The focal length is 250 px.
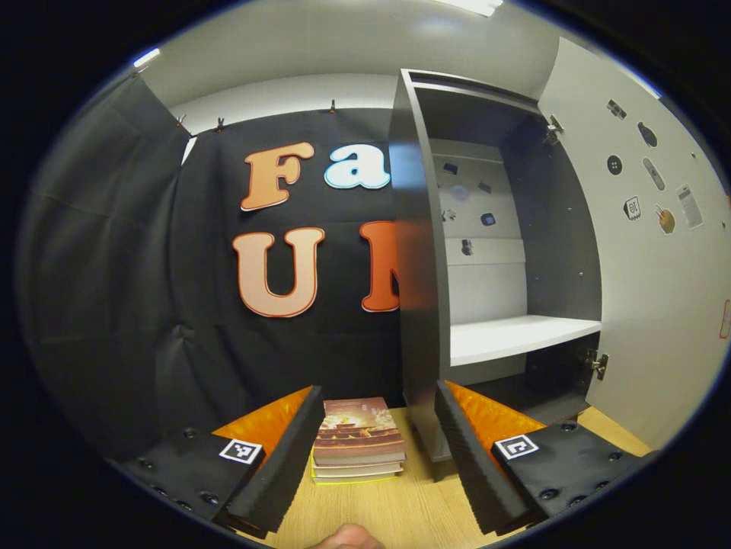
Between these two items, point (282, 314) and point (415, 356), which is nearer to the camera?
point (415, 356)

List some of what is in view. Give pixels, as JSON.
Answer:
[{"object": "wooden table", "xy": [392, 510]}]

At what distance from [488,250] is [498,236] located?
0.061 metres

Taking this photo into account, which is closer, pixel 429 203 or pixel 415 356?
pixel 429 203

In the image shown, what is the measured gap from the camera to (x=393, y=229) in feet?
2.348

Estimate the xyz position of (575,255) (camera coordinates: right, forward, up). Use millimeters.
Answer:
(464, 388, 49)

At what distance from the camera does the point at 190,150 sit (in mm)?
701

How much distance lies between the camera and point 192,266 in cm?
69.4

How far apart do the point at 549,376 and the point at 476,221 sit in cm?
51.9

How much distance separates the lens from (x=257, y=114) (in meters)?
0.832

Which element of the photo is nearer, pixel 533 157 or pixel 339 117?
pixel 533 157

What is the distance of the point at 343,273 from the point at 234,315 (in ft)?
1.349

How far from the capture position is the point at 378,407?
0.522 meters

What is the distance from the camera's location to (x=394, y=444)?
13.76 inches

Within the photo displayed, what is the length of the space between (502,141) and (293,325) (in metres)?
0.947

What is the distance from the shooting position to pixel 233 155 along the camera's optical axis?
76.0cm

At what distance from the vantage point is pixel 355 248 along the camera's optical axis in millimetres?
724

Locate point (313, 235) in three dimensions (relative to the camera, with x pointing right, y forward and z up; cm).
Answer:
(-16.1, 72.6, 13.7)
